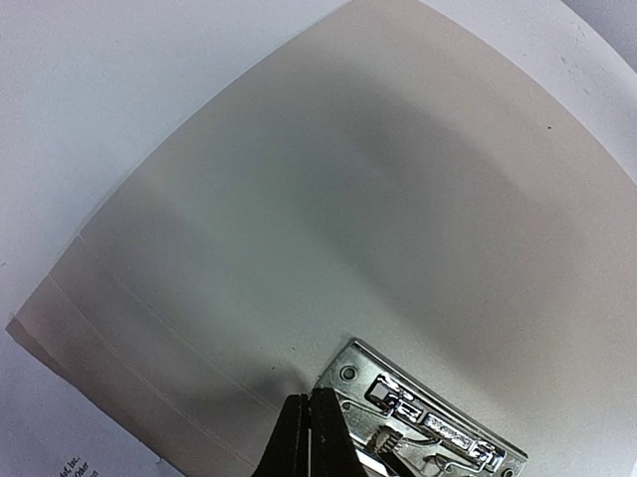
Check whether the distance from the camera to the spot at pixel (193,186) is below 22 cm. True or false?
True
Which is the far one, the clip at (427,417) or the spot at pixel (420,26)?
The spot at pixel (420,26)
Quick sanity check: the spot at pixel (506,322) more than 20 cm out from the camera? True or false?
False
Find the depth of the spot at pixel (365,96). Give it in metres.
0.145 m
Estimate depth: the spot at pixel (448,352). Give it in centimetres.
11.3 cm
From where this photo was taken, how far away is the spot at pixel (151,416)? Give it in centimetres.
9.3 cm
